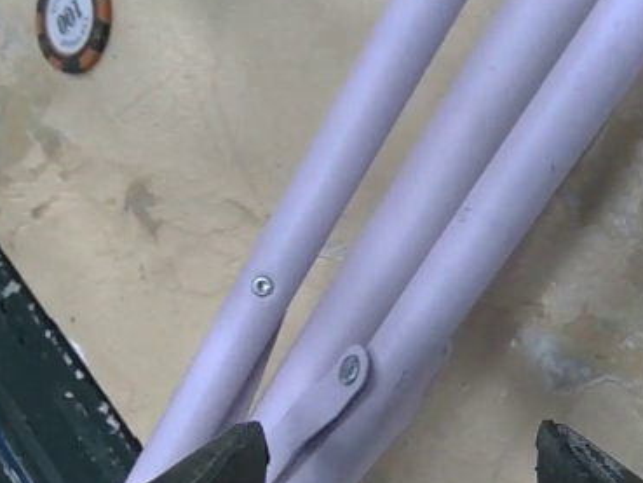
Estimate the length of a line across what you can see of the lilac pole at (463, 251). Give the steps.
Physical span ≈ 1.2 cm
Endpoints: (441, 236), (494, 273)
Span in pixels = √((494 − 441)² + (273 − 236)²) = 65 px
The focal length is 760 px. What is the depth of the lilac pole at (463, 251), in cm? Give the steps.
Depth = focal length × physical span / span in pixels = 760 × 1.2 / 65 = 14.0 cm
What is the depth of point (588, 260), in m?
0.191
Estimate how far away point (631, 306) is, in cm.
18.7
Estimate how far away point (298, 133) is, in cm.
23.2
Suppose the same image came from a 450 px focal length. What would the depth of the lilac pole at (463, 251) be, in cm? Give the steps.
Depth = focal length × physical span / span in pixels = 450 × 1.2 / 65 = 8.3 cm
